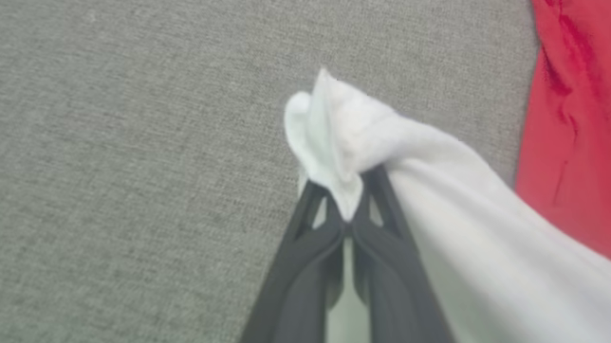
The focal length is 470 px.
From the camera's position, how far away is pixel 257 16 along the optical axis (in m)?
0.207

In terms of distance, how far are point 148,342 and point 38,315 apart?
2.9 cm

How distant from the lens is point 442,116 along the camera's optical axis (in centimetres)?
18.0

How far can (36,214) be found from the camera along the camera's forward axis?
14.6cm

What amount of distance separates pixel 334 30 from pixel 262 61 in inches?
1.53

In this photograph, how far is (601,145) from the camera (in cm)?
17.8

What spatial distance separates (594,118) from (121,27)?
20.2cm

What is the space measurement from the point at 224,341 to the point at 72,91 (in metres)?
0.105

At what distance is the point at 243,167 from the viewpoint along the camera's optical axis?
0.159 m

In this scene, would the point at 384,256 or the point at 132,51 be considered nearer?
the point at 384,256

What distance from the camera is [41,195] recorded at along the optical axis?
149mm

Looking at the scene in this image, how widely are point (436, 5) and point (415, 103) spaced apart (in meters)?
0.078

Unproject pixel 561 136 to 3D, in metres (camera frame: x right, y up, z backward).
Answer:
(0.103, 0.014, -0.177)

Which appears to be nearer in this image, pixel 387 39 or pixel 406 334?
pixel 406 334

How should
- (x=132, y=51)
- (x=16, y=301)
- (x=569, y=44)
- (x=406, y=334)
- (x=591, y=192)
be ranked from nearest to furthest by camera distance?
1. (x=406, y=334)
2. (x=16, y=301)
3. (x=591, y=192)
4. (x=132, y=51)
5. (x=569, y=44)

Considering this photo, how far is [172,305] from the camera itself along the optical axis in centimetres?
13.3

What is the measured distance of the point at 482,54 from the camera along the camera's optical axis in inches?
8.10

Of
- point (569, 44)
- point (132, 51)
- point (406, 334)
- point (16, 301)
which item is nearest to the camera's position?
point (406, 334)

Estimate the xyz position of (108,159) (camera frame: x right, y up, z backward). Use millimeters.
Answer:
(-63, 4, -158)

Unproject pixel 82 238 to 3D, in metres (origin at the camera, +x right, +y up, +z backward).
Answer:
(-0.063, -0.019, -0.142)

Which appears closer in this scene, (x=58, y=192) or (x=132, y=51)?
(x=58, y=192)

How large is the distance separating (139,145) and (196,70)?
0.039 m

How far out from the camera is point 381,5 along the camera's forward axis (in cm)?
22.2
